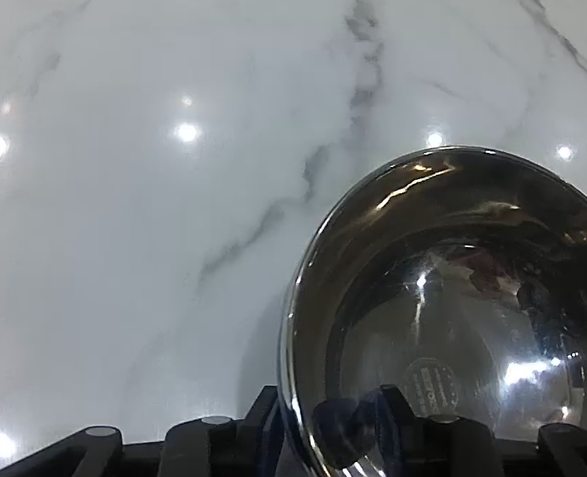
[request] How much distance lies between the bowl at pixel 478,311 and the spot at 176,475, point to point?
[reply] 12.7 cm.
[request] Nearer to camera: the spot at 30,342, or the spot at 584,191?
[reply] The spot at 30,342.
[request] What distance separates the bowl at pixel 478,311 from the camera?
[reply] 17.2 cm.
[request] Depth-wise, the spot at 491,311 or the spot at 176,475: which comes first?
[reply] The spot at 176,475.
[request] Compare the spot at 527,284 with the spot at 296,27: which one is closer to the camera?
[reply] The spot at 527,284.
[request] Distance of the spot at 547,398 from the lens?
[reply] 16.3 cm.
[request] Measure how far the spot at 296,27 and the spot at 30,342 are from each other.
[reply] 19.5 cm.
